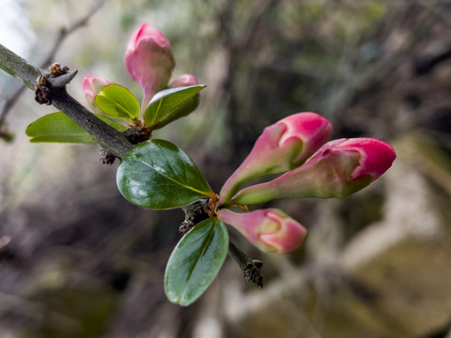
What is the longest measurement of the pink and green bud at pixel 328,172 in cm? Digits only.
2.8
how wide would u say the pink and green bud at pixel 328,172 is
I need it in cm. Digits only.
0.8
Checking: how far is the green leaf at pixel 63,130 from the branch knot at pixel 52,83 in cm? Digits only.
1.4
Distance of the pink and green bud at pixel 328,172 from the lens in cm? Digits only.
8.8
